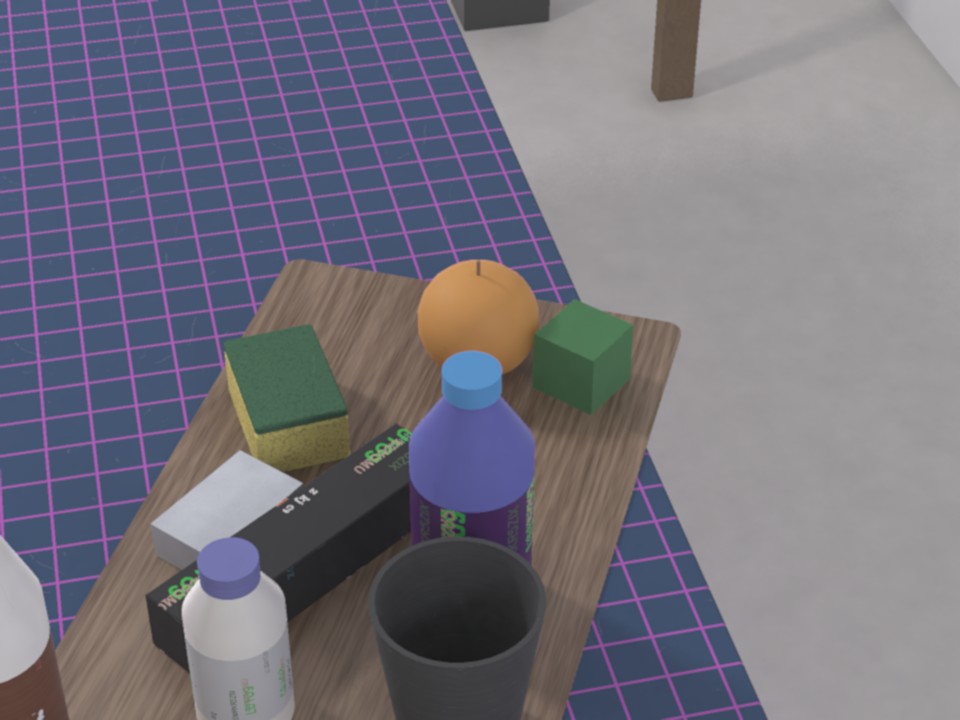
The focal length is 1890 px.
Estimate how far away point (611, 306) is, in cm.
279.1
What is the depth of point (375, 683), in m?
1.005
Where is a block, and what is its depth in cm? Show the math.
Pixel: (582, 356)
Opposite edges: (562, 401), (601, 311)
Apparent span = sqrt((601 - 562)^2 + (401 - 311)^2) = 98 px
Physical span ≈ 6.1 cm
Depth = focal length * physical span / apparent span = 1890 * 6.1 / 98 = 117.6 cm
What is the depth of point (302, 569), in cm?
102.5
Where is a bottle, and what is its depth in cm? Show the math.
Pixel: (237, 637)
Opposite edges: (185, 635), (286, 625)
Apparent span = sqrt((286 - 185)^2 + (635 - 625)^2) = 101 px
Physical span ≈ 5.0 cm
Depth = focal length * physical span / apparent span = 1890 * 5.0 / 101 = 93.6 cm
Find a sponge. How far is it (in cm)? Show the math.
Pixel: (287, 398)
Opposite edges: (236, 410), (338, 387)
Apparent span = sqrt((338 - 236)^2 + (410 - 387)^2) = 105 px
Physical span ≈ 6.5 cm
Depth = focal length * physical span / apparent span = 1890 * 6.5 / 105 = 117.0 cm
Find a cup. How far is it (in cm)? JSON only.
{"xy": [457, 624], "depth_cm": 97.6}
